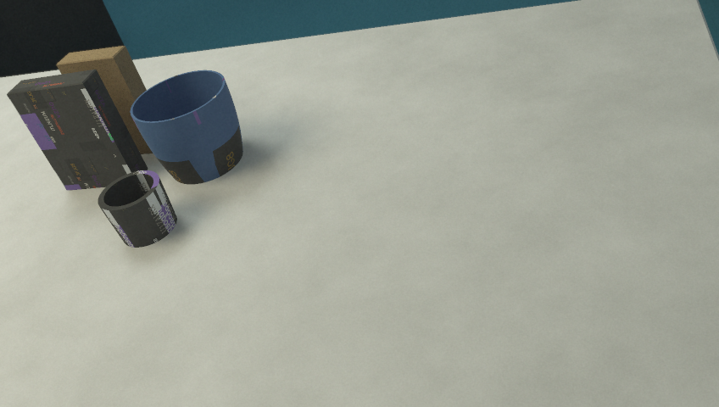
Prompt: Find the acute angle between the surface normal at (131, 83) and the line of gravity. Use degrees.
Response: 89 deg

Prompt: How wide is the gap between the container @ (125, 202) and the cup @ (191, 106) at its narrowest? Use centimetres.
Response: 2.0 cm

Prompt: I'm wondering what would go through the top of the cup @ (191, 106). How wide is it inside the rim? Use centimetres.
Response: 6.5 cm

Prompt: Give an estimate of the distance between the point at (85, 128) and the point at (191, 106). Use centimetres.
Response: 7.7 cm

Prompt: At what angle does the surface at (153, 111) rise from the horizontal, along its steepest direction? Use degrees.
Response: 87 deg

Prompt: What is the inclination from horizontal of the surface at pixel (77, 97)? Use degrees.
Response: 90 deg

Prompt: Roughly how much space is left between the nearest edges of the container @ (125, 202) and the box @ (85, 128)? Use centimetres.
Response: 4.1 cm

